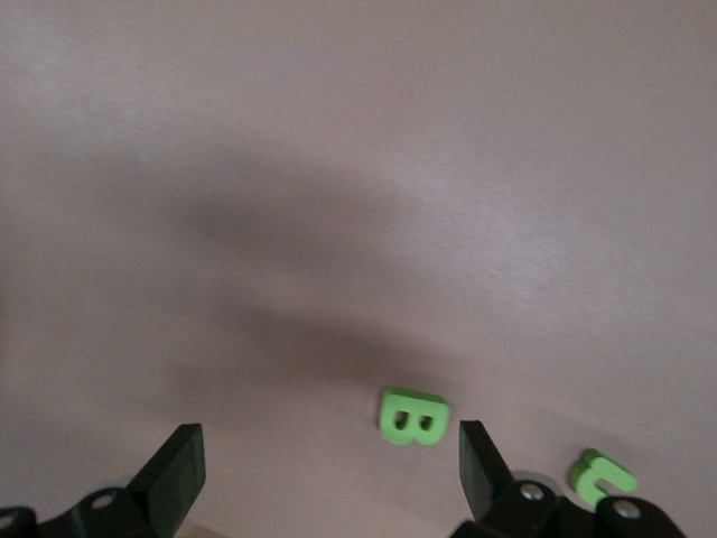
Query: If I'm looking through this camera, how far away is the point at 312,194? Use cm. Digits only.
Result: 20.2
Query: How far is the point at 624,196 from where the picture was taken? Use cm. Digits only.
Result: 19.5
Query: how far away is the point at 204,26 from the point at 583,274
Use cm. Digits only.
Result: 20.7
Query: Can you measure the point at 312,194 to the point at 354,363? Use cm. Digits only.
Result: 8.3
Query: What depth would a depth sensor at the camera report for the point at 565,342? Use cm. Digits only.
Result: 20.5
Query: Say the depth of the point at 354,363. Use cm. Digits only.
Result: 21.0
